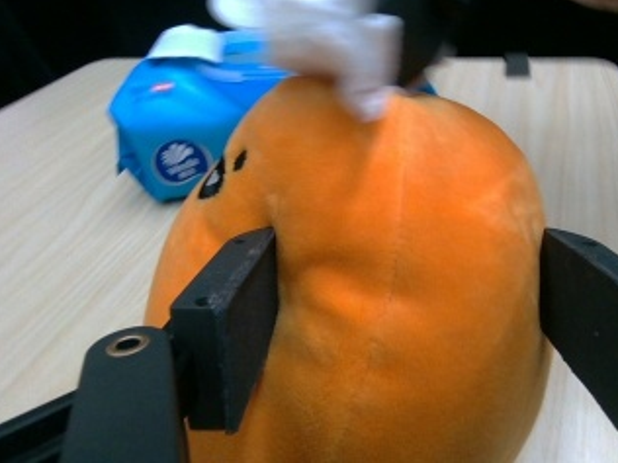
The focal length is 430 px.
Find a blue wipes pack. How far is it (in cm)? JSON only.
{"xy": [194, 86], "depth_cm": 25.5}
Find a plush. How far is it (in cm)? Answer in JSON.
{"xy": [396, 200], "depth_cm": 7.7}
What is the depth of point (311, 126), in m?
0.085
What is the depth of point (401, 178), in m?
0.078
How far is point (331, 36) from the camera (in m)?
0.082
